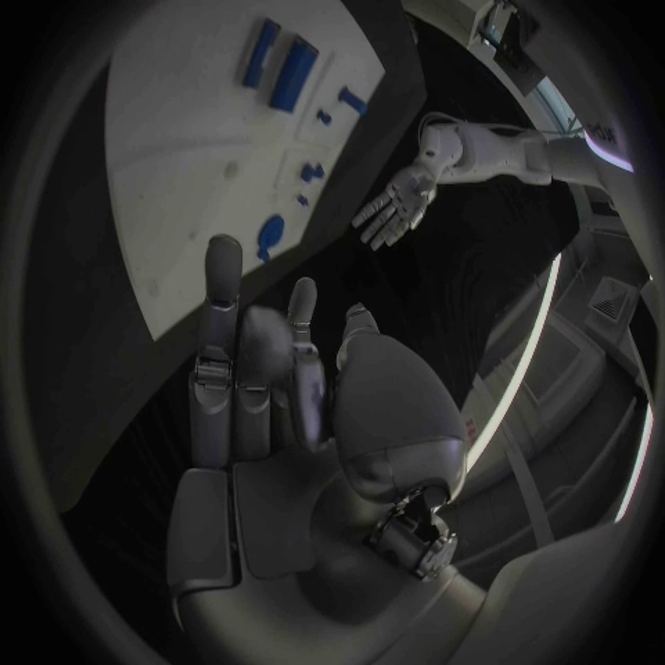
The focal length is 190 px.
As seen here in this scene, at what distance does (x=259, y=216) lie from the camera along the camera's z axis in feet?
0.823

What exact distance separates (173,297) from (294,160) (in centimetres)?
23.0

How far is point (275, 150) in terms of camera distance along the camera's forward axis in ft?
0.622

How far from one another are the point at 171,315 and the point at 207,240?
0.359 feet

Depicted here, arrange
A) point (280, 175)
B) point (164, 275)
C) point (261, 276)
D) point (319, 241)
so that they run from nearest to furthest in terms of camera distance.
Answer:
point (164, 275) < point (280, 175) < point (261, 276) < point (319, 241)

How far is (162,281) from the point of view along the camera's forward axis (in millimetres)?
160

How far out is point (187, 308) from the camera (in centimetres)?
23.7

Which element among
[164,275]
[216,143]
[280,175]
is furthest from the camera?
[280,175]

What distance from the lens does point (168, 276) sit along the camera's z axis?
6.44 inches

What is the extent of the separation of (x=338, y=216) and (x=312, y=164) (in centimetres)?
26.9

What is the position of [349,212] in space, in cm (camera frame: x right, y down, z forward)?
(7.4, -32.2, 58.2)

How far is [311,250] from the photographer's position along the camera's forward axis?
52.9cm

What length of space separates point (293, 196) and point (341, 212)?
272 mm

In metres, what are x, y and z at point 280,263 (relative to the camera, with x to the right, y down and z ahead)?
(-0.112, -0.128, 0.424)

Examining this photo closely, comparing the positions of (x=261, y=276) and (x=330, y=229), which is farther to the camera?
(x=330, y=229)

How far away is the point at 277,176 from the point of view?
0.226 meters

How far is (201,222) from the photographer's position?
6.45 inches

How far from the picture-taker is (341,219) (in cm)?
56.1

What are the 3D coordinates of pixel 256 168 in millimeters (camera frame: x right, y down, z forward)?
(-86, -158, 184)

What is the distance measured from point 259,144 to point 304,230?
0.247 metres

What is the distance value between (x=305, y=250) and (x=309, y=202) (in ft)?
0.506

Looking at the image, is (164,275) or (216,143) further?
(164,275)
